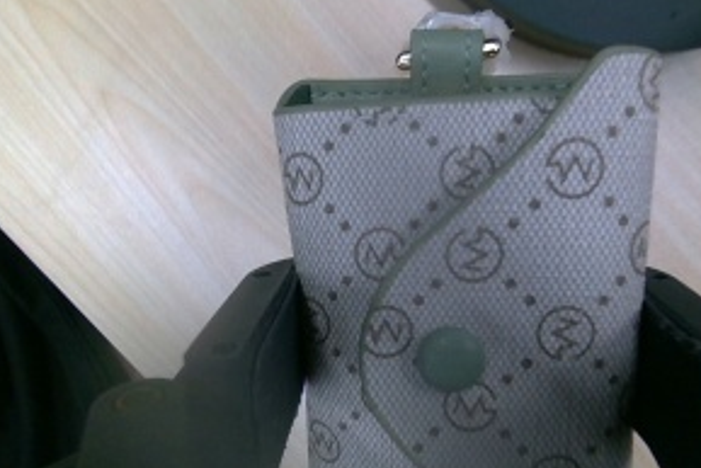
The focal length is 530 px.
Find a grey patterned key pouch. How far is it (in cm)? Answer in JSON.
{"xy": [466, 175], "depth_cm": 7.6}
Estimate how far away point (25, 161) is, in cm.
19.2
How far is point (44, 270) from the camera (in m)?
0.202
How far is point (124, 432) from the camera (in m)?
0.060
